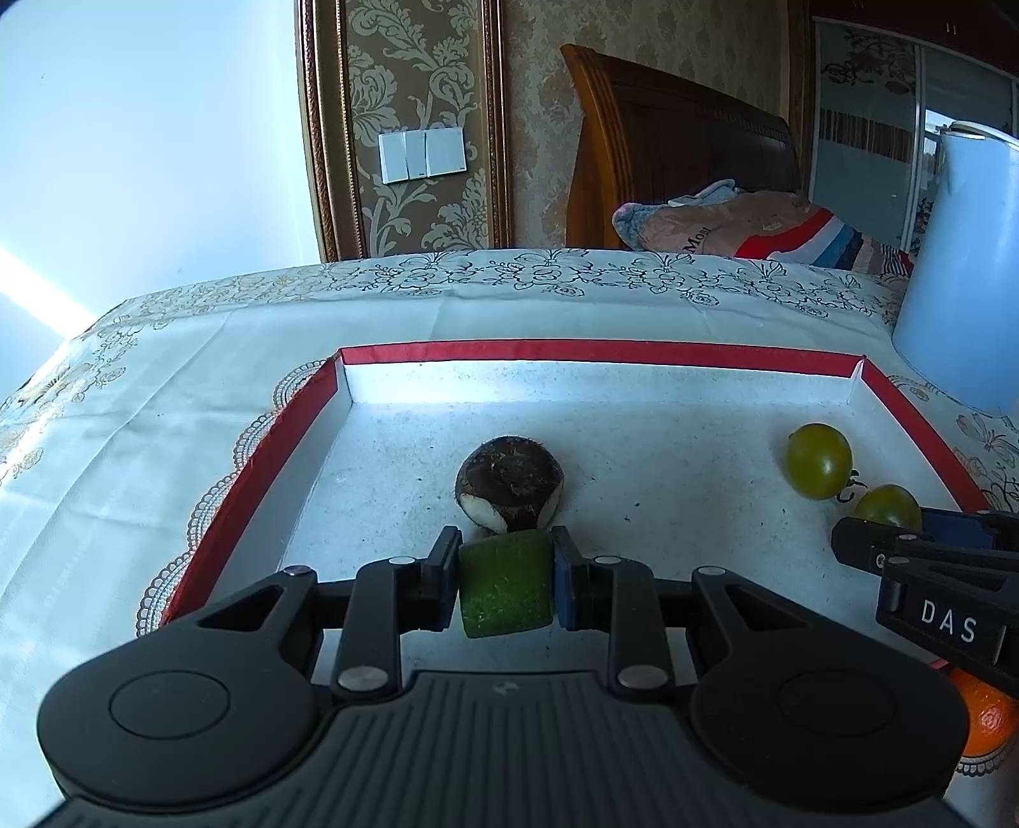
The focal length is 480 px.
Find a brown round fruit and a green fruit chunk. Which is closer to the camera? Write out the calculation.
Brown round fruit: at (510, 481), depth ≈ 17.7 cm
Green fruit chunk: at (505, 593), depth ≈ 12.3 cm
Comparison: 12.3 < 17.7
Answer: green fruit chunk
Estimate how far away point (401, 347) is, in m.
0.24
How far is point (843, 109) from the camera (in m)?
2.12
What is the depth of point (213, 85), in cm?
47.9
